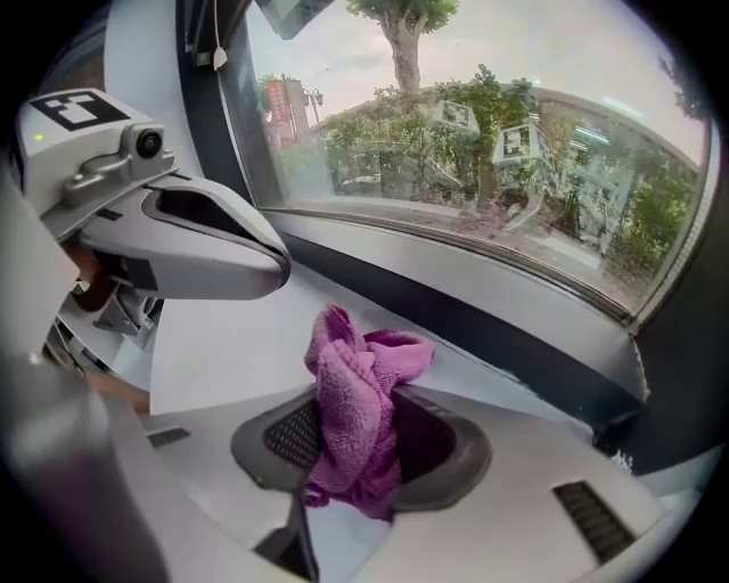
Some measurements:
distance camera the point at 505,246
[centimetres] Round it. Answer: It's about 13 cm away.
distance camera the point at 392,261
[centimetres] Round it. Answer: It's about 15 cm away.
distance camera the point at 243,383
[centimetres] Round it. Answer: It's about 14 cm away.
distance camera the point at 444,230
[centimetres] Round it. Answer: It's about 17 cm away.
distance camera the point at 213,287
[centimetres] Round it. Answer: It's about 6 cm away.
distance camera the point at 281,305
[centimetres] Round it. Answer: It's about 21 cm away.
